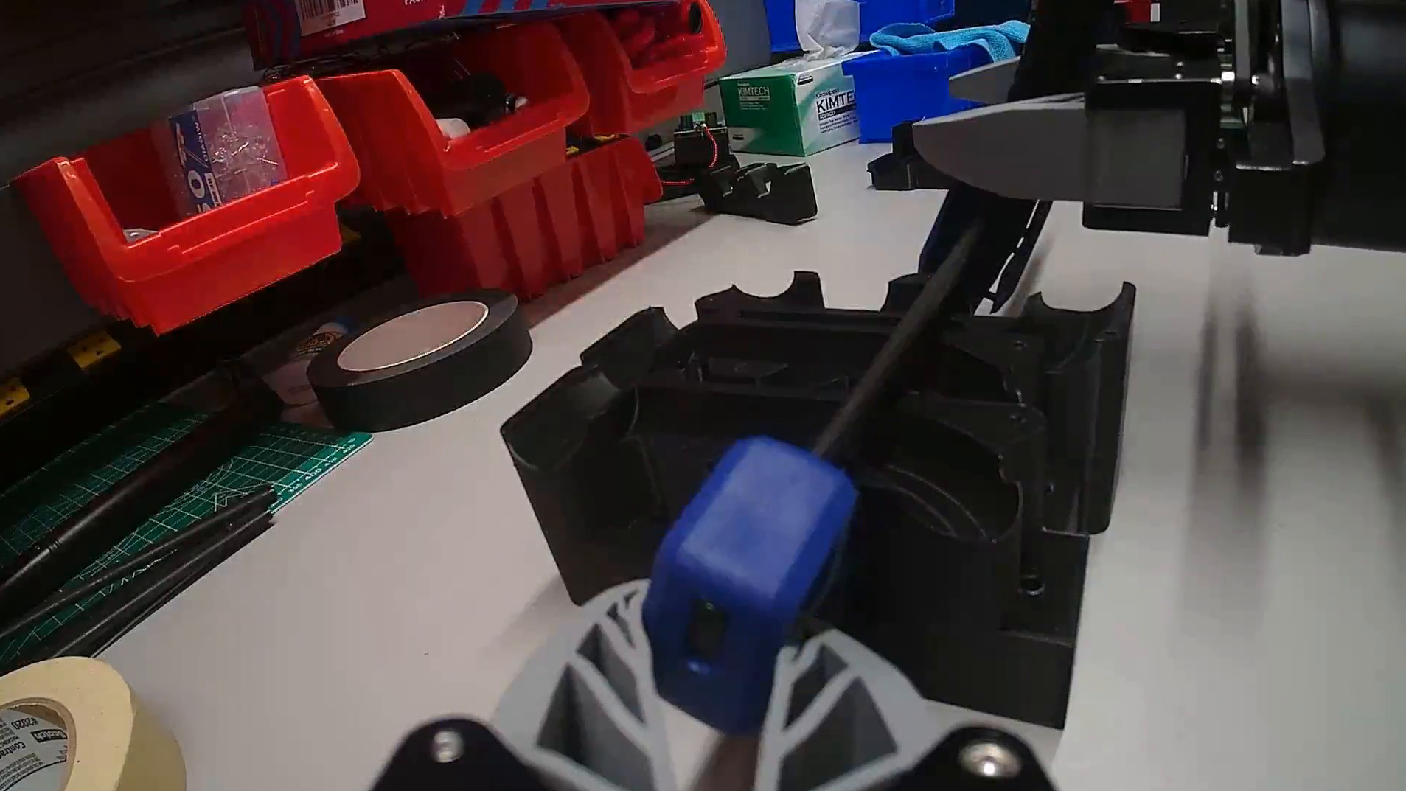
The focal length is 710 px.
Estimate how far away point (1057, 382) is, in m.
0.157
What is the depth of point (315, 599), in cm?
22.4
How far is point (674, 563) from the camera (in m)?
0.108
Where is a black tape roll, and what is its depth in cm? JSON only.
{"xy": [416, 356], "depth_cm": 33.4}
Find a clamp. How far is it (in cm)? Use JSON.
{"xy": [745, 577], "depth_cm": 10.6}
